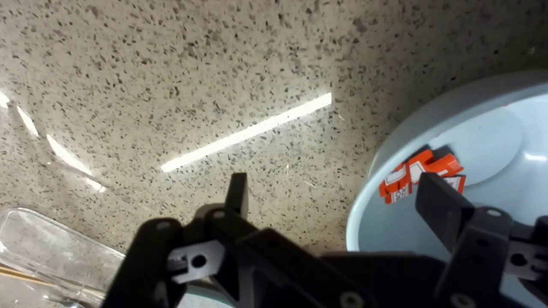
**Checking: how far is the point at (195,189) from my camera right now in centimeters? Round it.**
28 cm

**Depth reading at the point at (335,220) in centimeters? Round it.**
29 cm

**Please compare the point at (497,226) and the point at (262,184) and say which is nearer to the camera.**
the point at (497,226)

